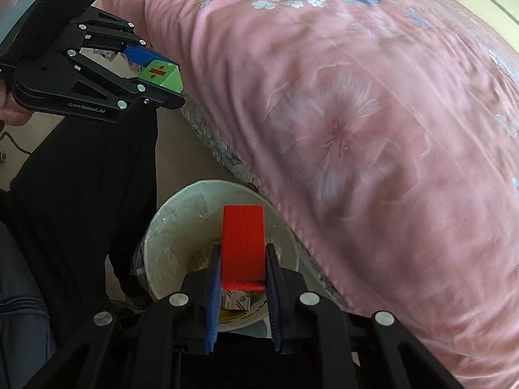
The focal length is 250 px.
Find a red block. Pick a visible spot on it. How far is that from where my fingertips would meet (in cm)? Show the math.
Where the fingertips would meet: at (244, 261), depth ~ 12.9 cm
Red block: at (244, 224), depth ~ 12.0 cm
Ahead = object depth - fingertip depth = 12.0 - 12.9 = -0.9 cm
Right of the fingertips ~ 0.0 cm
Down from the fingertips ~ -2.1 cm
Distance = sqrt(ahead**2 + right**2 + down**2) = sqrt((-0.9)**2 + 0.0**2 + (-2.1)**2) = 2.3 cm
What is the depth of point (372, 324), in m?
0.06
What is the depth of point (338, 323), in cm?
6.4
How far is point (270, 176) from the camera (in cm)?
27.8
